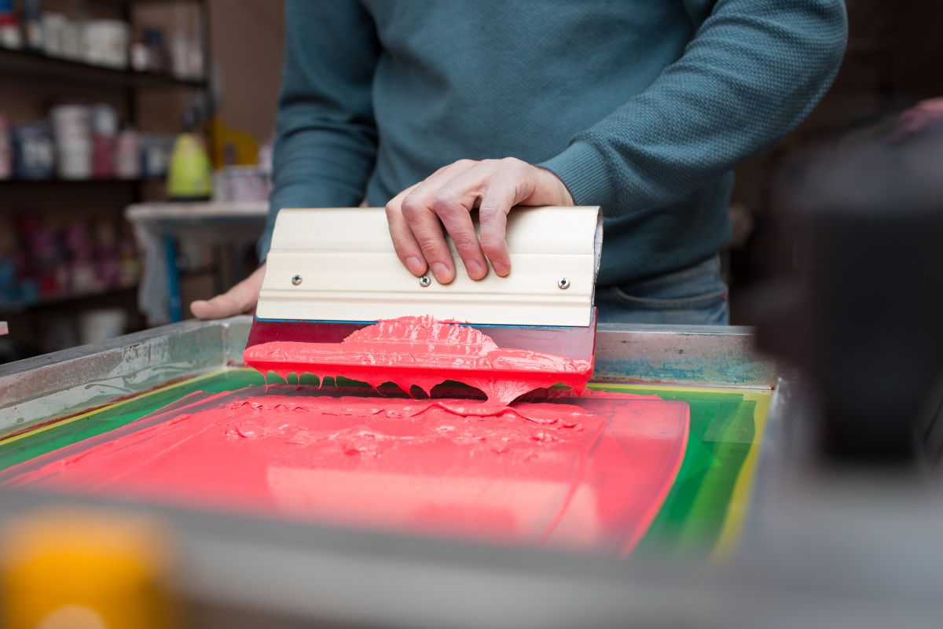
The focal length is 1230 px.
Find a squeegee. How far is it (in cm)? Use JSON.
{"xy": [424, 317], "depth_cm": 118.7}
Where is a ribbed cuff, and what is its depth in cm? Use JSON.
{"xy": [584, 175], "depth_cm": 122.5}
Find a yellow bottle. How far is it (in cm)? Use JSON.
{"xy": [189, 166], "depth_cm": 240.0}
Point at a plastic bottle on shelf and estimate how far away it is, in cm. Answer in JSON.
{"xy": [103, 141], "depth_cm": 266.6}
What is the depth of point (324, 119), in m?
1.515
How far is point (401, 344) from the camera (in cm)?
118.3
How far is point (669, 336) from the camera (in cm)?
122.0
